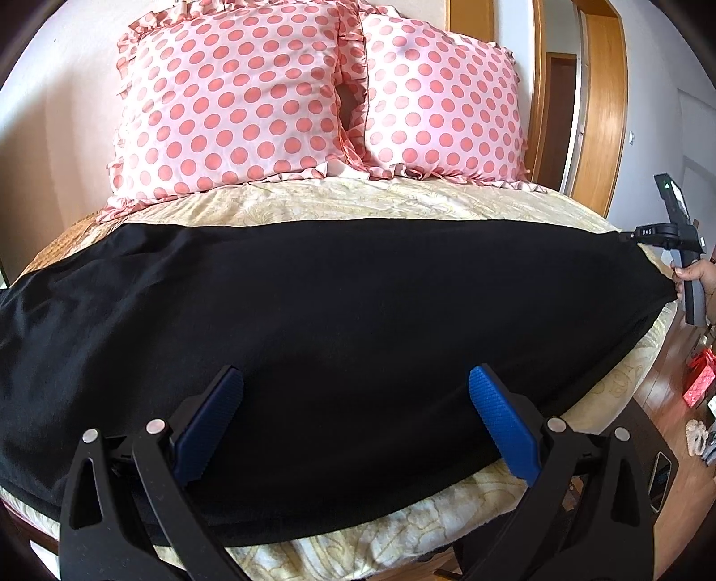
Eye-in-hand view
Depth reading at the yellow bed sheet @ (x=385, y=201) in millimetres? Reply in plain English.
In camera coordinates, the yellow bed sheet @ (x=385, y=201) has a depth of 333 millimetres.

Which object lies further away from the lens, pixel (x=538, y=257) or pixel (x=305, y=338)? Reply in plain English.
Between pixel (x=538, y=257) and pixel (x=305, y=338), the more distant from the lens is pixel (x=538, y=257).

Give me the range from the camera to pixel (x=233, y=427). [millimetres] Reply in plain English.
The camera sees pixel (x=233, y=427) at a depth of 91 millimetres.

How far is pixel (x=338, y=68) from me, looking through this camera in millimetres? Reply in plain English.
Relative to the camera, pixel (x=338, y=68) sits at a depth of 399 millimetres.

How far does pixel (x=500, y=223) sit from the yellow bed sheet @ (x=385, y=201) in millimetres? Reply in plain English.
Measured point to point, the yellow bed sheet @ (x=385, y=201) and pixel (x=500, y=223) are 146 millimetres apart.

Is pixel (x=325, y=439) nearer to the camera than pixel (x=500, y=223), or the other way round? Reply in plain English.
Comparing pixel (x=500, y=223) with pixel (x=325, y=439), the nearer to the camera is pixel (x=325, y=439).

